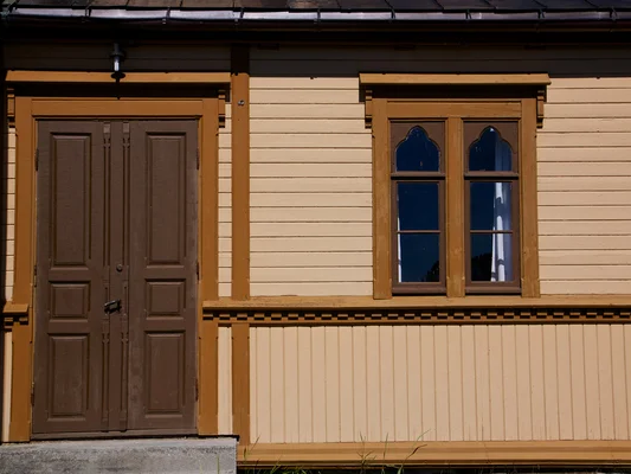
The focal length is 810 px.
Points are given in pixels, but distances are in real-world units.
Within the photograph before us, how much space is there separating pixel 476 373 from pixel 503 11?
2.87 meters

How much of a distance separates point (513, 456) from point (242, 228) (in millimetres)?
2796

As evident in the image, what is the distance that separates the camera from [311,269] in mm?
6473

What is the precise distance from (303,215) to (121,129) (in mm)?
1608

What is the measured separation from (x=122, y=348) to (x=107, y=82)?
6.95ft

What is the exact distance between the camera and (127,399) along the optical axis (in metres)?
6.35

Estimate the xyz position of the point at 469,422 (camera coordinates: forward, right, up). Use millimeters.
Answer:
(6418, 1225, -1475)

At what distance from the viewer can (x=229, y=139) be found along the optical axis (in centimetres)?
652

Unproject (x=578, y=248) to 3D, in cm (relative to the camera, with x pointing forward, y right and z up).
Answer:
(652, 213, -9)

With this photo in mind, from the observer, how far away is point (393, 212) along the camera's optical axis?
6.54m

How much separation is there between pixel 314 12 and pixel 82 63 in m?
1.91

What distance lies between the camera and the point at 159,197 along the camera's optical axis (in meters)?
6.46

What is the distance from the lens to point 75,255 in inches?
252

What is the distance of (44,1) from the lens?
6349 millimetres

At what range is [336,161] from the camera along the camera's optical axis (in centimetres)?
653

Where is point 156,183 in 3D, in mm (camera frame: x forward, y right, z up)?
(6469, -1268, 431)

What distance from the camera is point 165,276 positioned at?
6.41m

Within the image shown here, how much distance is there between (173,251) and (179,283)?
0.26m
